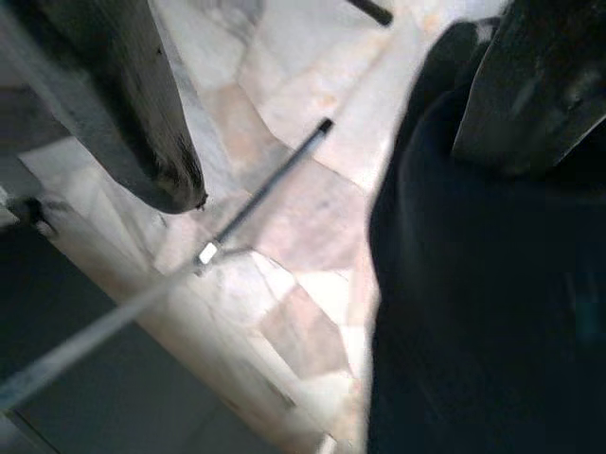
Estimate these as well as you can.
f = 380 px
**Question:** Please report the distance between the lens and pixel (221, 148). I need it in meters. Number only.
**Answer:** 0.873

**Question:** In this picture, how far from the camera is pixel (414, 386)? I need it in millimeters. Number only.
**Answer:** 91

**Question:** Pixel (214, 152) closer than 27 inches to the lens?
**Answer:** no

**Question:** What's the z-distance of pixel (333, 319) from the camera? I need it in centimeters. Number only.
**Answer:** 95.7

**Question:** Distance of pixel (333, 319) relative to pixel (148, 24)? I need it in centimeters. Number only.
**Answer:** 93.5

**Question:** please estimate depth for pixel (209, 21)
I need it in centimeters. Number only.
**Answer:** 75.8

